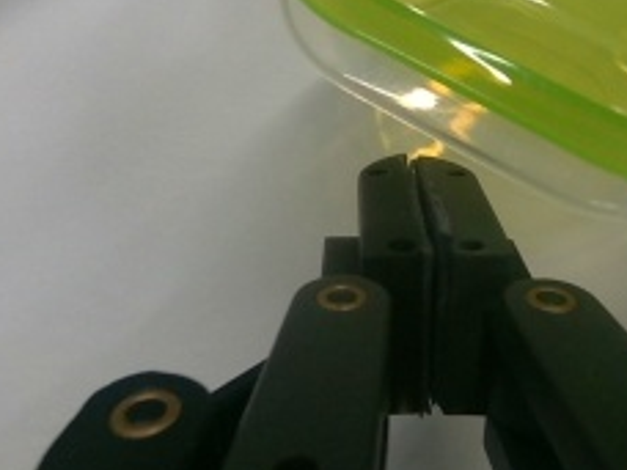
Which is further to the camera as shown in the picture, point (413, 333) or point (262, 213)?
point (262, 213)

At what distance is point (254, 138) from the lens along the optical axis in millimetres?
141

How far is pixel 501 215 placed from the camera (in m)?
0.121

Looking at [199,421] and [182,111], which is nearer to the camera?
[199,421]

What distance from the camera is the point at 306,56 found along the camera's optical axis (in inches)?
5.85

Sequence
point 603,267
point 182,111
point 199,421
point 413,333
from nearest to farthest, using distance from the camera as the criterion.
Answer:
point 199,421, point 413,333, point 603,267, point 182,111

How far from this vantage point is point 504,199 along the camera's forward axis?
12.4 cm

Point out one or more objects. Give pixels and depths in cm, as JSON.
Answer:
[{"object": "green lid", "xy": [617, 17], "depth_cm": 14.9}]

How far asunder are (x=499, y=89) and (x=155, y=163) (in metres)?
0.079

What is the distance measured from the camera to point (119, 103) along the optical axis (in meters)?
0.144

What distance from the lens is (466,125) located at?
0.131 metres

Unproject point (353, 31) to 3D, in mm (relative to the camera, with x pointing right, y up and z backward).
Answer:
(10, 48, -137)

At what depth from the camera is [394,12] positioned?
0.455 ft

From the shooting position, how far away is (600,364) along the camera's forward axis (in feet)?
0.207

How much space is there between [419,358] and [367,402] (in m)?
0.027

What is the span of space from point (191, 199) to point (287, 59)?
0.044 metres

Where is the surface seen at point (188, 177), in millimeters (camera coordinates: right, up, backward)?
(-28, 13, -137)
